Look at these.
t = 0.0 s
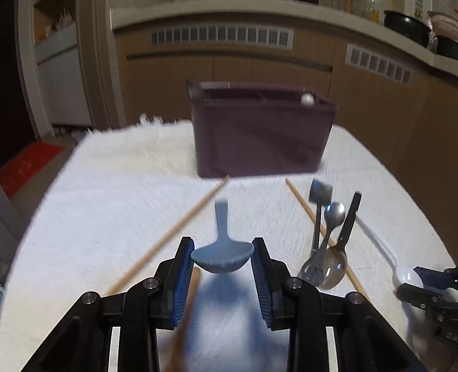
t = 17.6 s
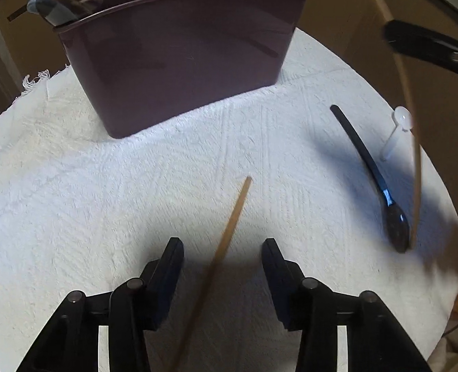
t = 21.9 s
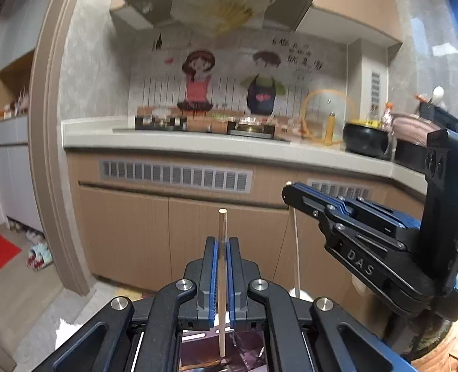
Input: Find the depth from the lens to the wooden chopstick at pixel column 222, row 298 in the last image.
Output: 118 millimetres
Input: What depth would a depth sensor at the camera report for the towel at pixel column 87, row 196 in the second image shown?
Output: 128 millimetres
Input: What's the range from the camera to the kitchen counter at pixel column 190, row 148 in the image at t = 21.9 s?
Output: 657 millimetres
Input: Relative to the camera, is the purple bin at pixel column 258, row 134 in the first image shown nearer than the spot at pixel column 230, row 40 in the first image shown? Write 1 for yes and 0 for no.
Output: 1
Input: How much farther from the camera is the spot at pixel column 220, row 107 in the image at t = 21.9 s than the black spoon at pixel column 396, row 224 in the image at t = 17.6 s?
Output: 1027 millimetres
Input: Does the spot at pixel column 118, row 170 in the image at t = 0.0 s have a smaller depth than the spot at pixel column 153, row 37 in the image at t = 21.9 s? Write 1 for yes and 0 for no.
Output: 1
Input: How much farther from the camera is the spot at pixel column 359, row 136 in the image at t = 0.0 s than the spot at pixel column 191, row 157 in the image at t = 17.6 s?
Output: 554 millimetres
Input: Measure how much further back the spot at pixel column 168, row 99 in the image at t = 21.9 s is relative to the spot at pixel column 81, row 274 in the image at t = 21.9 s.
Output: 351 millimetres
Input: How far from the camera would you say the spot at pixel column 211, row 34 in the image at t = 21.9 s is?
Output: 980 millimetres
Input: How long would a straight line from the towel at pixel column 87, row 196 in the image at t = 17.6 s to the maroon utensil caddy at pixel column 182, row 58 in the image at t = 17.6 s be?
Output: 117 millimetres
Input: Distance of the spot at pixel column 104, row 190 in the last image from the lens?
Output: 753 millimetres
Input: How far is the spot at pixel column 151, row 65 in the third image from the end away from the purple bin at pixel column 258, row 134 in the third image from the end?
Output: 802 millimetres
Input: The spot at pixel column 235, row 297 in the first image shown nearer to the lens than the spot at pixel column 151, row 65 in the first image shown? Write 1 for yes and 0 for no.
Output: 1
